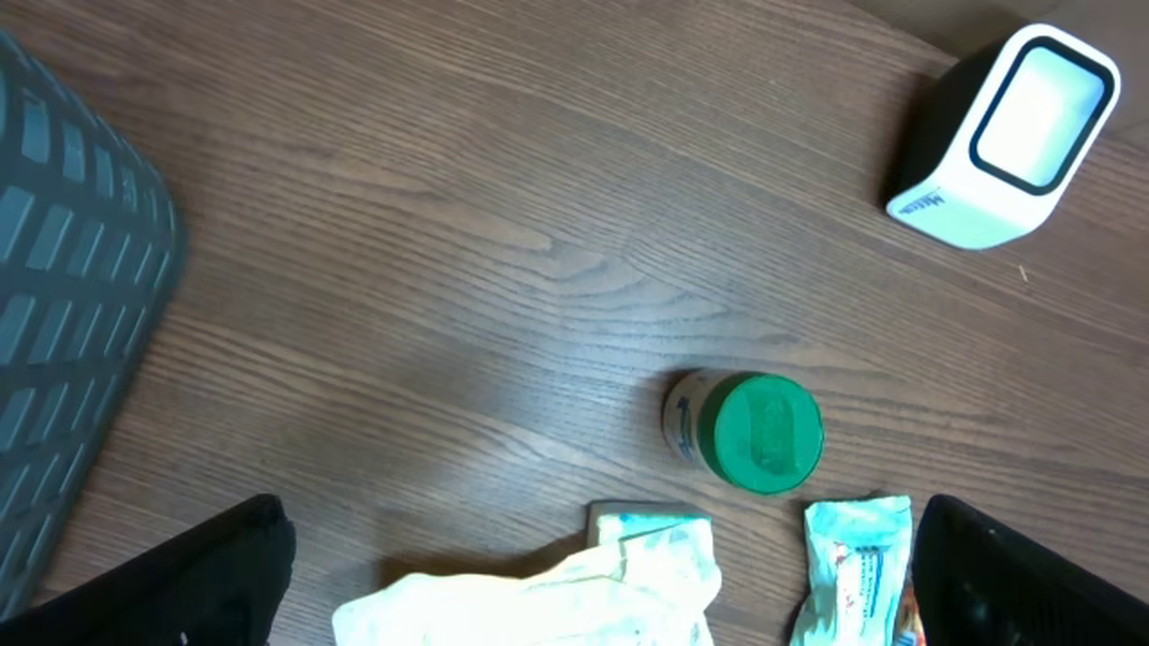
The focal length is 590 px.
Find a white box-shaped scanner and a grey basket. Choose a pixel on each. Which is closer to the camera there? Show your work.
White box-shaped scanner: at (1015, 110), depth ≈ 36.4 cm
Grey basket: at (94, 239), depth ≈ 22.8 cm
Compare the depths: 22.8 < 36.4
Closer to the camera: grey basket
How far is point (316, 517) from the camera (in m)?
0.347
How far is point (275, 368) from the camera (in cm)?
34.7
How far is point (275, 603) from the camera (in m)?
0.093
